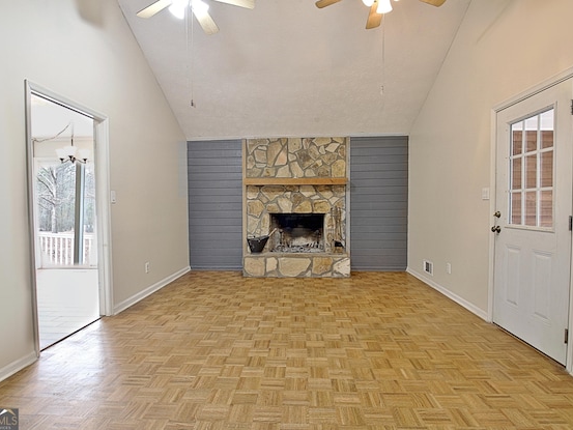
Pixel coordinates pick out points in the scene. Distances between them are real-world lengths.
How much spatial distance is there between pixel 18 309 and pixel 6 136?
1142 mm

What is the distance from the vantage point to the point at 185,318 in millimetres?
3177

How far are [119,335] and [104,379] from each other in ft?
2.47

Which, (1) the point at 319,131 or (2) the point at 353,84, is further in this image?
(1) the point at 319,131

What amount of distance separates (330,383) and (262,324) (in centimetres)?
111

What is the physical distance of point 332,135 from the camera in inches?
206

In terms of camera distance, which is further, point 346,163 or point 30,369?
point 346,163

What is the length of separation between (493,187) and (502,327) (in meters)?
1.23

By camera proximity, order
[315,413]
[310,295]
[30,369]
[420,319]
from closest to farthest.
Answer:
[315,413]
[30,369]
[420,319]
[310,295]

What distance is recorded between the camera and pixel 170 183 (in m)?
4.69

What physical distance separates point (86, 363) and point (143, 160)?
92.2 inches

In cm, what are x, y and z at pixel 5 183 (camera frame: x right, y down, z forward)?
(-181, -20, 213)

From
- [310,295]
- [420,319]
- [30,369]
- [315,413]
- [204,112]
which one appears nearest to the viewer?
[315,413]

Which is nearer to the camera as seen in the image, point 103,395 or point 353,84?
point 103,395

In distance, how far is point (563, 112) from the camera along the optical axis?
2.23 m

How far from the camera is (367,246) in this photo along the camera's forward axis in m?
5.27

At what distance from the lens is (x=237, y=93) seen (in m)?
4.54

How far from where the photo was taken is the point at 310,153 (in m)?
5.30

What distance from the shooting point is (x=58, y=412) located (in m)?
1.75

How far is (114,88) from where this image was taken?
334 cm

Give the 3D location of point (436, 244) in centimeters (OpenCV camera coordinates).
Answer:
(190, 36, 418)

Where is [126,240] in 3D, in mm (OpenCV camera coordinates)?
(-1703, 276, 3535)

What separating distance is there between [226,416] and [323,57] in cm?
382
